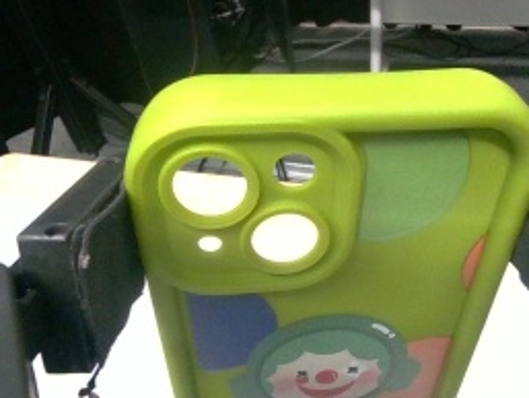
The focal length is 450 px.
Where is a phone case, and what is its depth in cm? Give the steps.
Location: (330, 188)
Edge pixels: (136, 233), (517, 233)
Apparent span = 517 - 136 = 381 px
Physical span ~ 6.9 cm
Depth = focal length * physical span / apparent span = 450 * 6.9 / 381 = 8.1 cm
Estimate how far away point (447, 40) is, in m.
1.96
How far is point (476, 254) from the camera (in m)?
0.09
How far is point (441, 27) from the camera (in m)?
2.00
